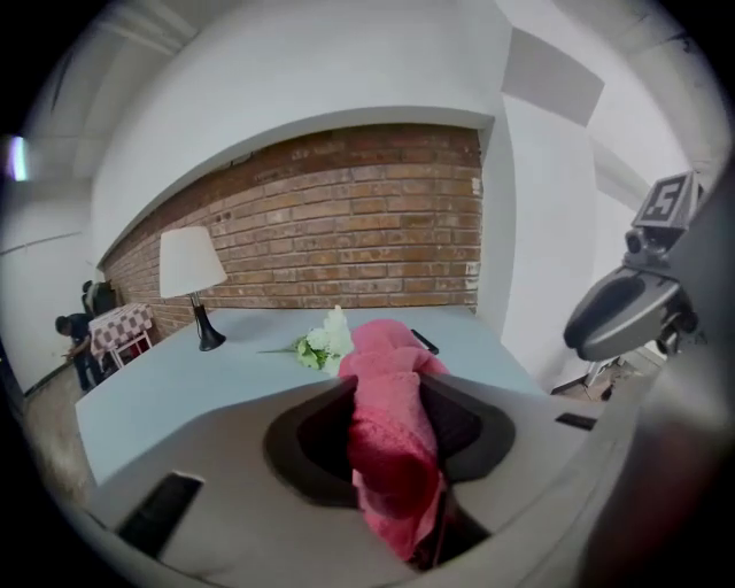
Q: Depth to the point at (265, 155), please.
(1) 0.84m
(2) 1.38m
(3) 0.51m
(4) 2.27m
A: (3) 0.51m
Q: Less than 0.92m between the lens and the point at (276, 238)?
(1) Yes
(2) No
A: (1) Yes
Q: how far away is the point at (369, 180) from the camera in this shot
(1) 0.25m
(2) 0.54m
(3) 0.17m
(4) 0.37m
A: (2) 0.54m
